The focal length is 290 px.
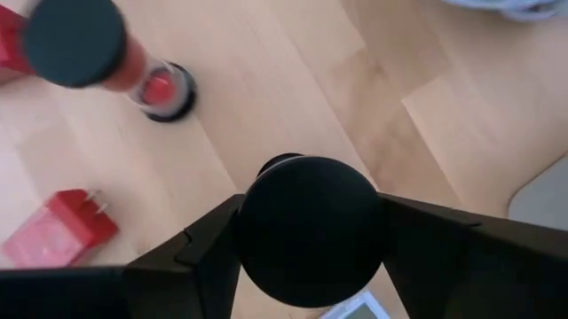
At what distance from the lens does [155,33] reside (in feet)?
0.746

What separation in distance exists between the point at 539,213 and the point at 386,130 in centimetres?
12.6

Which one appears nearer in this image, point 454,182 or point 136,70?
point 136,70

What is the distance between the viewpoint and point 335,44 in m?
0.220

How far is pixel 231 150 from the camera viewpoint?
223 millimetres

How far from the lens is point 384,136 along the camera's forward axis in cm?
21.7

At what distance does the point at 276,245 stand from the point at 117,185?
192 mm

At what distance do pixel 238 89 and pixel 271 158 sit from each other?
0.059 metres

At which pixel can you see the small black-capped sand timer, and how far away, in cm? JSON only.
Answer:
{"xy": [310, 229], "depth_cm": 8.5}

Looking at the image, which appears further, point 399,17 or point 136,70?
point 399,17

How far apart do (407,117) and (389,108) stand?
0.015 m

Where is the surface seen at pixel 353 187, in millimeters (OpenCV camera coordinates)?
(21, 9, 87)

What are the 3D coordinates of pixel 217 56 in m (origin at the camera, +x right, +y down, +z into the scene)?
(-0.051, -0.080, 0.225)

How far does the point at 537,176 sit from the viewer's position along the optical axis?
0.209 metres

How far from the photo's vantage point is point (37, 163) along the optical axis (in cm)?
23.1

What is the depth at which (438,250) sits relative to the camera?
65mm

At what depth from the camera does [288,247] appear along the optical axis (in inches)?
3.34

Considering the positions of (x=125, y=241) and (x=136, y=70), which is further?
(x=125, y=241)
